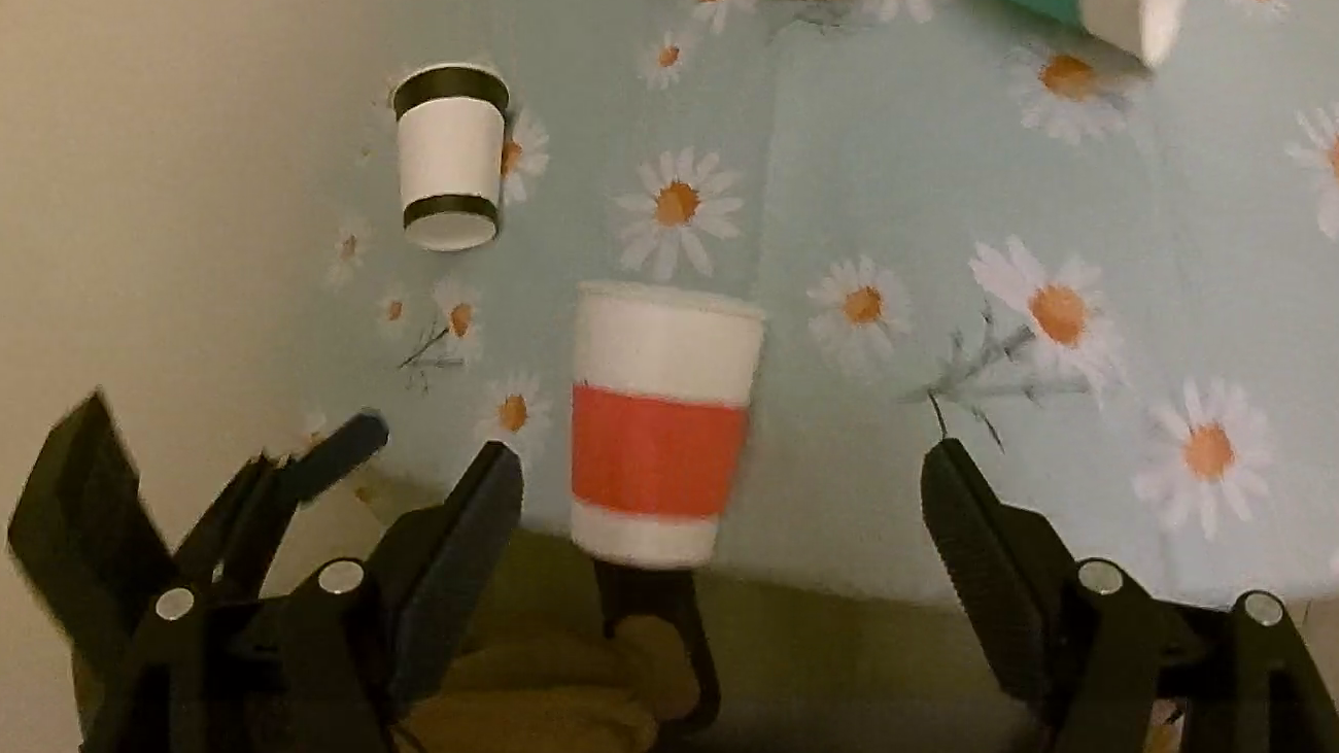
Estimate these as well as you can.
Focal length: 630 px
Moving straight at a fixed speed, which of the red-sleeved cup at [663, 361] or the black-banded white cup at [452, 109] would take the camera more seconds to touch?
the black-banded white cup
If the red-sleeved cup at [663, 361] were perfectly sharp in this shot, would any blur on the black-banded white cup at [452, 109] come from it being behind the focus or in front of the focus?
behind the focus
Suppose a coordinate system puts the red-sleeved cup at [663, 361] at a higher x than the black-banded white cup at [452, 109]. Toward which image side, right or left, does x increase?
right
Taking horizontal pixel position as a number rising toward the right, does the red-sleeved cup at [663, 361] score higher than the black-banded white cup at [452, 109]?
yes
